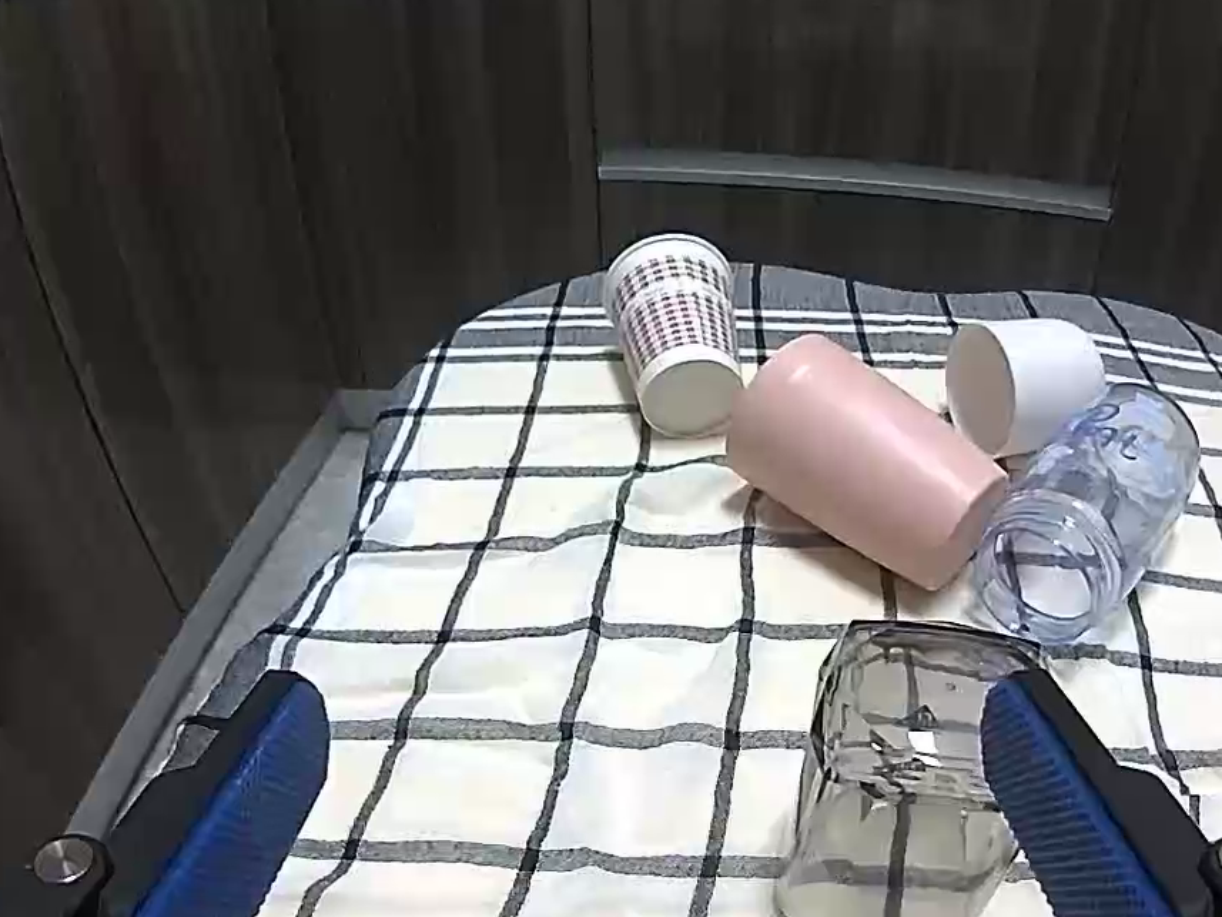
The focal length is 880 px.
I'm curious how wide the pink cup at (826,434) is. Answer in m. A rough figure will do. Roughly 0.07 metres.
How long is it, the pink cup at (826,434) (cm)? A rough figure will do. I'd guess 11 centimetres.
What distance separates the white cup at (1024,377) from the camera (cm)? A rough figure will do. I'd estimate 38 centimetres.
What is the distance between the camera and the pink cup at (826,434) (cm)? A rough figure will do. Around 35 centimetres.
